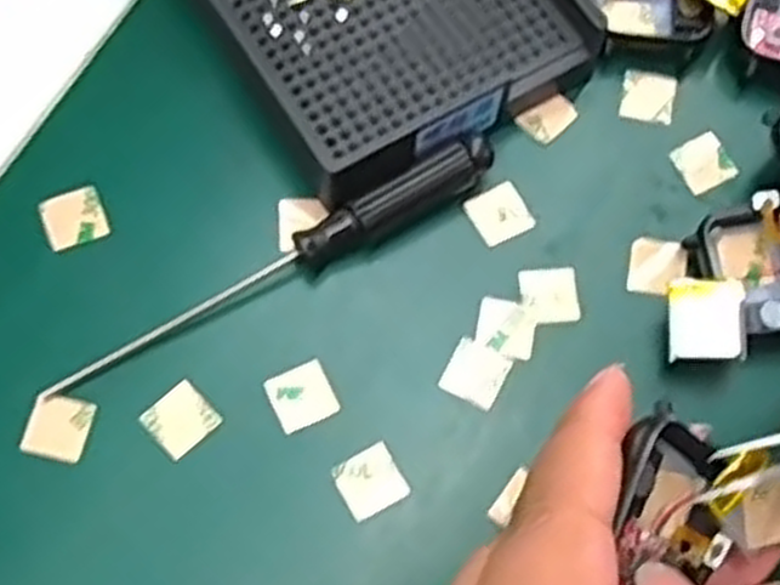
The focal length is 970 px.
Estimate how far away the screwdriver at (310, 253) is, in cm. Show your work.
Edges: (46, 400), (488, 138)
Real size across the line of sight ≈ 13.5 cm
Size in pixels = √((488 - 46)² + (400 - 138)²) = 514 px
Distance from the camera = focal length · real size / size in pixels = 970 · 13.5 / 514 = 25.5 cm
